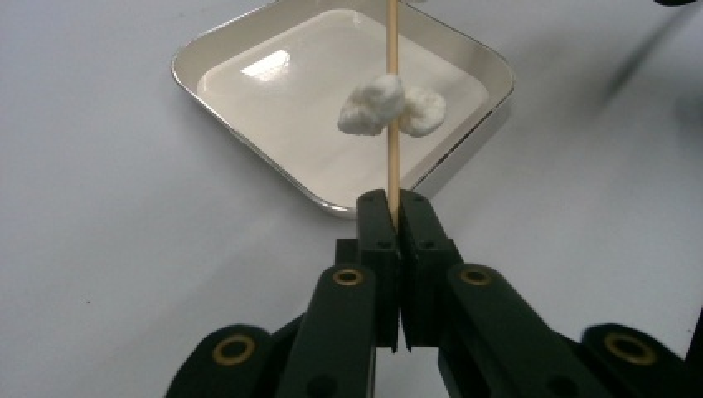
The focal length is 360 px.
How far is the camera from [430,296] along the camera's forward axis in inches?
2.72

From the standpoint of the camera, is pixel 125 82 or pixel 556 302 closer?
pixel 556 302

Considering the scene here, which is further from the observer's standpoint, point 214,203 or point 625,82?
point 625,82

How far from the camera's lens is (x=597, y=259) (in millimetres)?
163

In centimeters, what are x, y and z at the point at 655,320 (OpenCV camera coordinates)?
(12.7, 5.1, 14.9)

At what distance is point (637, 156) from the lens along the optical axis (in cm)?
20.2

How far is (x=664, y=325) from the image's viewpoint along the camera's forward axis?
0.486 feet

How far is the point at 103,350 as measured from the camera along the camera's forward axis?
0.419 ft

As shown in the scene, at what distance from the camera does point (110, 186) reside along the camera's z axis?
165mm

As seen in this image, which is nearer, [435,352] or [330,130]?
[435,352]

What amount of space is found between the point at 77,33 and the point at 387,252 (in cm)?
26.1

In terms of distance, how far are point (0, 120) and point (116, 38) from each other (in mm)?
80

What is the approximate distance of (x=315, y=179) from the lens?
0.570ft

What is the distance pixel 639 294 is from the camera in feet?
0.509

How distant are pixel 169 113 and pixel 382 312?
17.3cm

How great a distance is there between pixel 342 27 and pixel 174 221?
0.170 meters

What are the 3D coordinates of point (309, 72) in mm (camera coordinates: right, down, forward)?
(-26, -77, 217)

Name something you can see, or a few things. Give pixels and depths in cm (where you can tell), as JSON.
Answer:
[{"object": "thin wooden skewer", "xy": [393, 166]}, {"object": "white square dish", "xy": [178, 67], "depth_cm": 18.8}]
